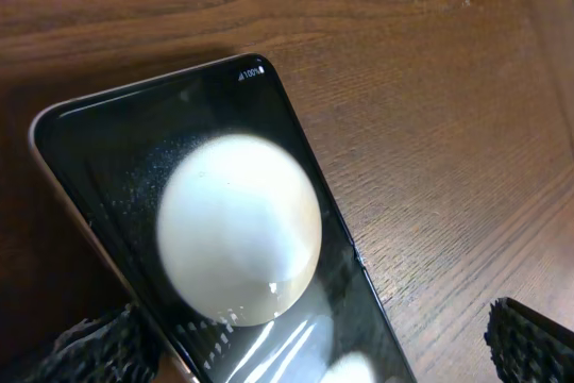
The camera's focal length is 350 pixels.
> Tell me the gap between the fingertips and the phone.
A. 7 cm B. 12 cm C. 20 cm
A.
